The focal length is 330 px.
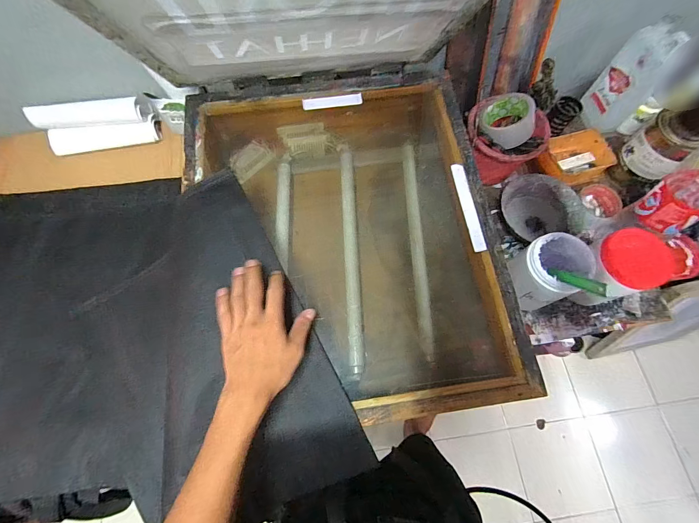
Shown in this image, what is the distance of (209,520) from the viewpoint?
0.304 meters

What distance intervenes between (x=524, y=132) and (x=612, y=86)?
29.1cm

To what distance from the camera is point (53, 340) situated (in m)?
0.588

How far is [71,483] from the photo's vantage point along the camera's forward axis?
1.704 ft

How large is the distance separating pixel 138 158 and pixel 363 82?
20.56 inches

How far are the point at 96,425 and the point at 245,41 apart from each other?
25.30 inches

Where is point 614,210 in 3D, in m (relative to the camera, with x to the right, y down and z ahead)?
(0.544, -0.105, 0.678)

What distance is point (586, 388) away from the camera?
1360 millimetres

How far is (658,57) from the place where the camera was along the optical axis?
0.617 m

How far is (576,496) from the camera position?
46.38 inches

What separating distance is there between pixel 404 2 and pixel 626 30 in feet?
2.107

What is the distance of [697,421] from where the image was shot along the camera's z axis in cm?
113.8

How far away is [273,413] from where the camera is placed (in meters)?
0.436

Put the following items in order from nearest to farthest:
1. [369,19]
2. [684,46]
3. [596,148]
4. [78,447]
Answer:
[369,19] < [78,447] < [684,46] < [596,148]

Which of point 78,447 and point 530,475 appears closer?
point 78,447

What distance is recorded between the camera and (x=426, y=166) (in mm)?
719

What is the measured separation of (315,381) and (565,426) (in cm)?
126.7

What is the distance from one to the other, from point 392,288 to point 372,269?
55 mm

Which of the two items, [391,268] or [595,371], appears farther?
[595,371]

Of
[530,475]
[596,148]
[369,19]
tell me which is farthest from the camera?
[530,475]

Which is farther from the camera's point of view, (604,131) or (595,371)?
(595,371)

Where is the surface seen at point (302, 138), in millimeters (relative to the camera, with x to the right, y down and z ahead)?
(-97, -257, 687)

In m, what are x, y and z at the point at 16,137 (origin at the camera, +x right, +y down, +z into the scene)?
(-0.793, -0.296, 0.785)
